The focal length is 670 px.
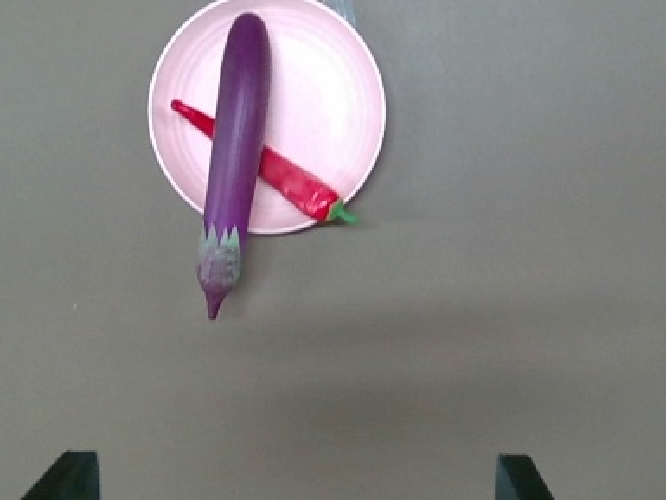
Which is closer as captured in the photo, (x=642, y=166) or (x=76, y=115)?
(x=642, y=166)

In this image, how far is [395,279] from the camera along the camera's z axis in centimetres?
57.9

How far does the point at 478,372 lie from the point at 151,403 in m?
0.29

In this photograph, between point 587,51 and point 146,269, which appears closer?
point 587,51

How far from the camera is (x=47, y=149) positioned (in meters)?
0.59

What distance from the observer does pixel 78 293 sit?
0.61 meters

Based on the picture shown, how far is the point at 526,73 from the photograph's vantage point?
54.5 cm

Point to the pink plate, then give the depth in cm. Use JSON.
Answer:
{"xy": [339, 85], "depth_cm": 55.4}

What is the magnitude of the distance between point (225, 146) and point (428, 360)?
0.824 feet

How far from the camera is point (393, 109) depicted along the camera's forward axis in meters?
0.56

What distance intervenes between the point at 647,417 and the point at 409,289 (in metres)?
0.23

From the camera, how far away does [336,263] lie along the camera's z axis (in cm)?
58.3

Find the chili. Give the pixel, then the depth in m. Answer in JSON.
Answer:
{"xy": [275, 170], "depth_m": 0.554}

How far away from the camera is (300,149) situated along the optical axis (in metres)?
0.56

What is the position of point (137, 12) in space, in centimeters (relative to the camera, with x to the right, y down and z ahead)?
(-16.9, -20.5, 56.9)

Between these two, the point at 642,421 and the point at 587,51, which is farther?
the point at 642,421

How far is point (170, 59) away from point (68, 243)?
0.19 meters

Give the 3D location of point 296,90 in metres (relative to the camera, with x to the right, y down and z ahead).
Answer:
(-0.030, -0.134, 0.559)

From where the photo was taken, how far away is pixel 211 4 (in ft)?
1.84

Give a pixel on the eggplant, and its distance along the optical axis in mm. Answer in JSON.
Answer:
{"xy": [232, 147], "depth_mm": 517}
